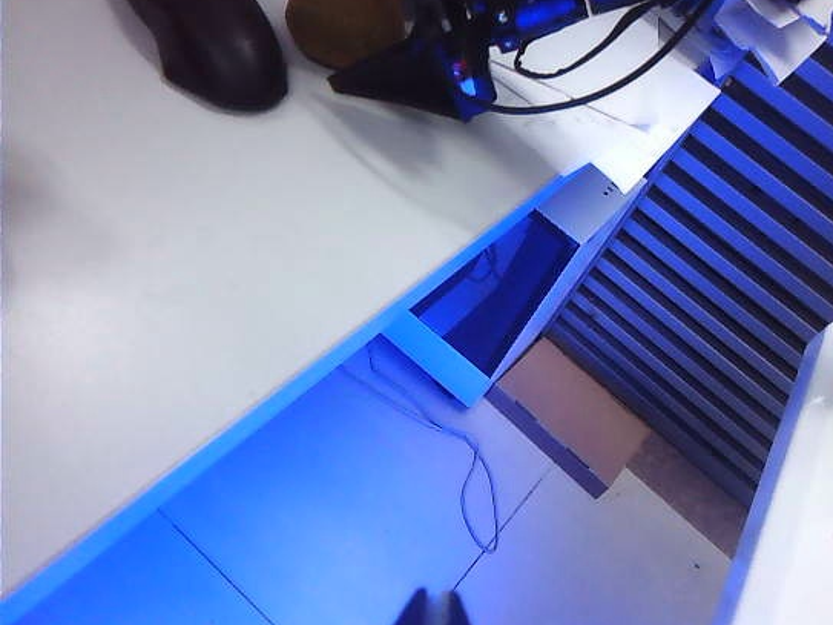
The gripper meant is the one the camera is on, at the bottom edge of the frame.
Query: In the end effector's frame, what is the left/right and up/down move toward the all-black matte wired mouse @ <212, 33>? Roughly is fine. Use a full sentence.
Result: Pointing the fingers straight at the all-black matte wired mouse @ <212, 33> calls for a shift of 15 cm left and 3 cm up.
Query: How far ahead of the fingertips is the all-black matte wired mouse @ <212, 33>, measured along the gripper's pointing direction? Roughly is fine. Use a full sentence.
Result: In the pointing direction, the distance still to close between the jaws and the all-black matte wired mouse @ <212, 33> is 33 cm.
